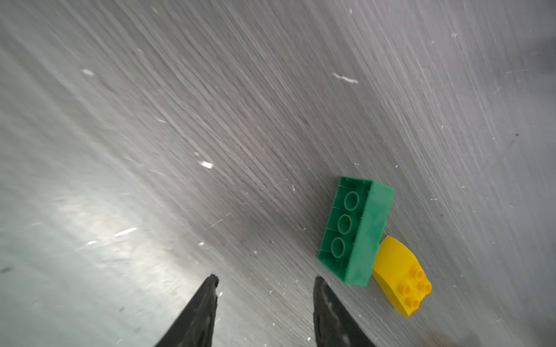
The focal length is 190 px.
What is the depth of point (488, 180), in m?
0.204
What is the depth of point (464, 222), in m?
0.197
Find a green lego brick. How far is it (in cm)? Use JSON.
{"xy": [363, 199], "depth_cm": 13.1}
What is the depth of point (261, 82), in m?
0.125
